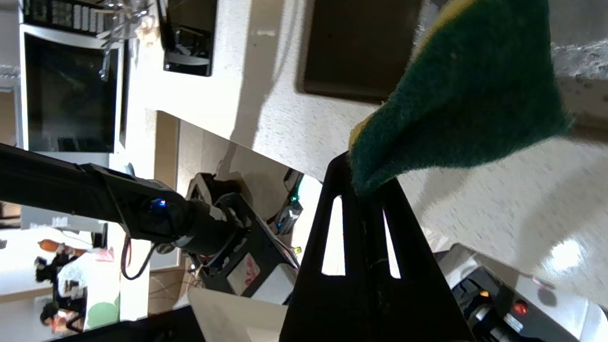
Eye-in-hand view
> Compare the depth of the spot at pixel (270, 148) and the spot at pixel (128, 96). Which is farther? Answer in a sentence.
Of the spot at pixel (270, 148) and the spot at pixel (128, 96), the more distant from the viewpoint is the spot at pixel (128, 96).
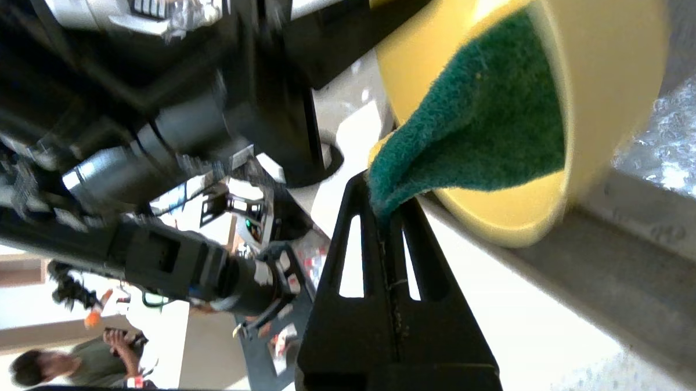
> Compare the depth of the spot at pixel (631, 212) and the spot at pixel (612, 337). Which is farther? Answer in a sentence.
Of the spot at pixel (631, 212) and the spot at pixel (612, 337), the more distant from the viewpoint is the spot at pixel (631, 212).
